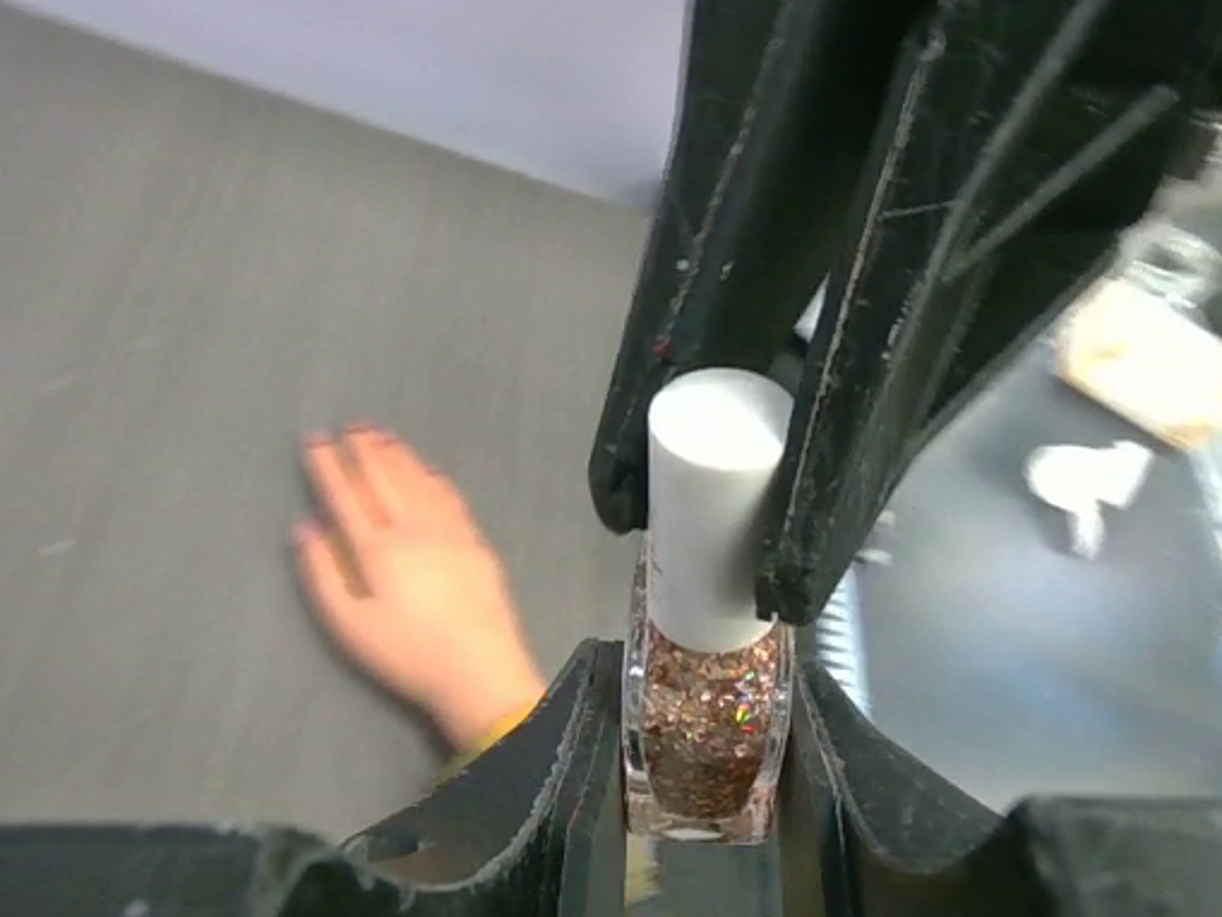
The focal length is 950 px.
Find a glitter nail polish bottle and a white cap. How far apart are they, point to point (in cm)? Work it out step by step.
Glitter nail polish bottle: pixel (707, 666), depth ≈ 9.7 cm
White cap: pixel (716, 423), depth ≈ 9.3 cm
Offset in the image plane ≈ 2.4 cm
Depth offset = 9.7 − 9.3 = 0.4 cm
Total distance = √(offset in the image plane² + depth offset²) = √(2.4² + 0.4²) = 2.4 cm
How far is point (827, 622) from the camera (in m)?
0.58
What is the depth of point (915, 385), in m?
0.11
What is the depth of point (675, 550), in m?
0.10
